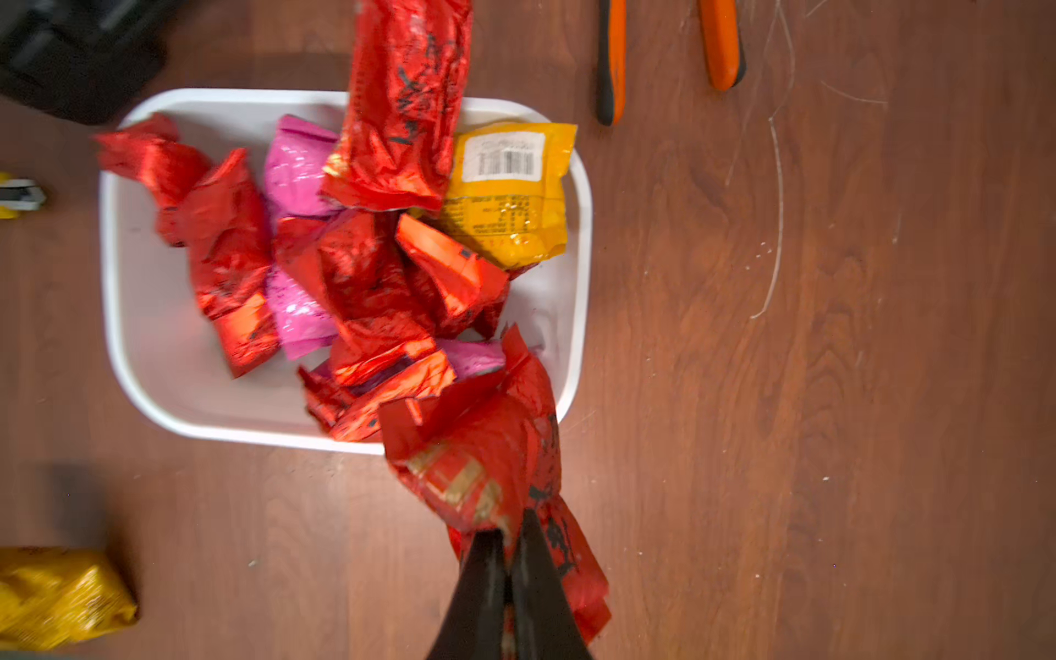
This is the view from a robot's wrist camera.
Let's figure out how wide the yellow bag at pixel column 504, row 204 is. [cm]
5.4 cm

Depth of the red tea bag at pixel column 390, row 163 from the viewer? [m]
0.162 m

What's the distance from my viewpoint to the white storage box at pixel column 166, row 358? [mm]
212 mm

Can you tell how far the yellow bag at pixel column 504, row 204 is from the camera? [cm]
16.2 cm

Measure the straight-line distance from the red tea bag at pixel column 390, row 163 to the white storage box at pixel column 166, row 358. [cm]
17.4 cm

